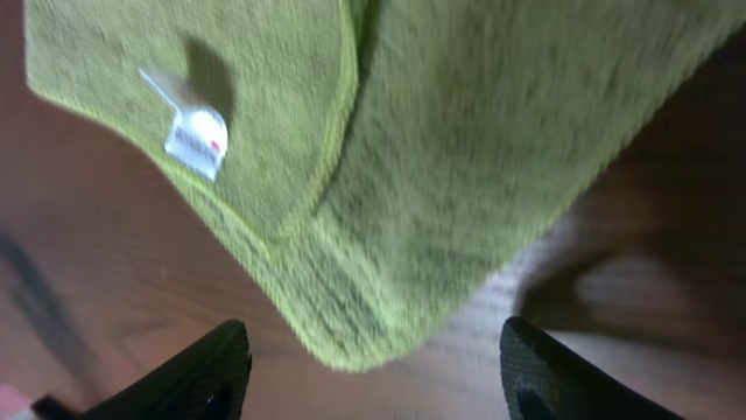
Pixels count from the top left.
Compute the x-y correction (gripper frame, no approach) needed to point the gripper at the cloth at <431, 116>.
right by 1.5 cm / up by 5.4 cm
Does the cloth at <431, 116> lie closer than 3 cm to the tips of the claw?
nope
